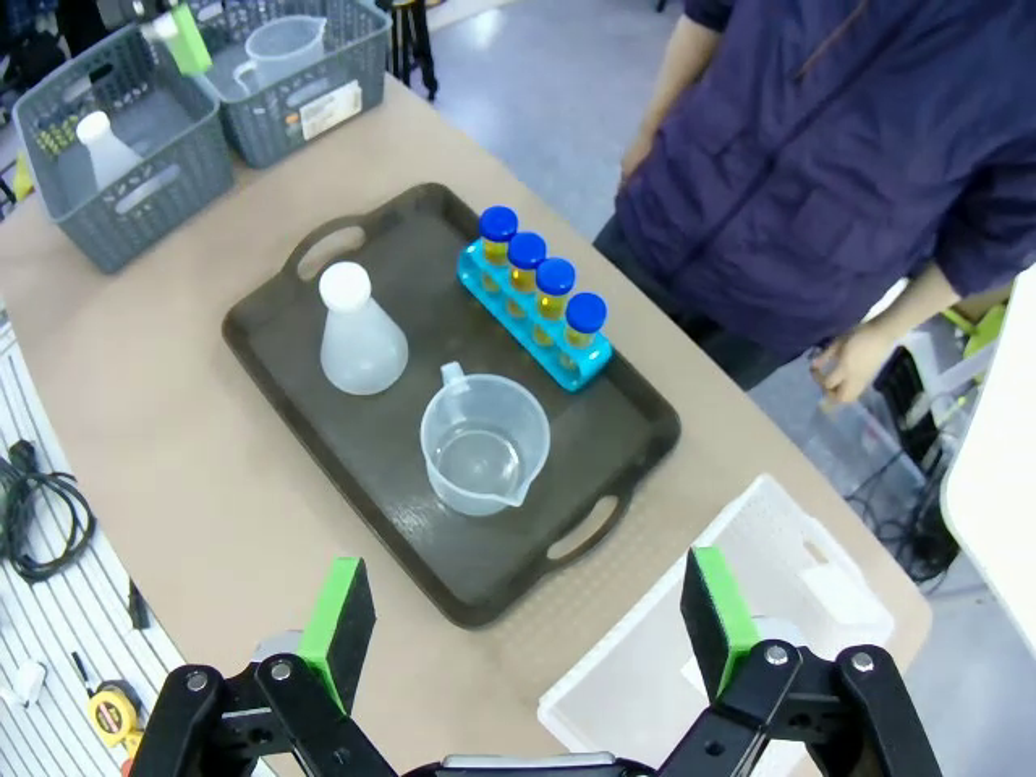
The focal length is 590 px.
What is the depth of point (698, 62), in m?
0.638
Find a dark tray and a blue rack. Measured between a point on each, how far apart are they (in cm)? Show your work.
Dark tray: pixel (612, 429), depth ≈ 56.5 cm
Blue rack: pixel (570, 365), depth ≈ 54.5 cm
Difference across the image ≈ 7.5 cm
Depth difference = 56.5 - 54.5 = 2.0 cm
Total distance = √(difference across the image² + depth difference²) = √(7.5² + 2.0²) = 7.8 cm
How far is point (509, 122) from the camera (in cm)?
190.8
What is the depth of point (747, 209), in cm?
60.3
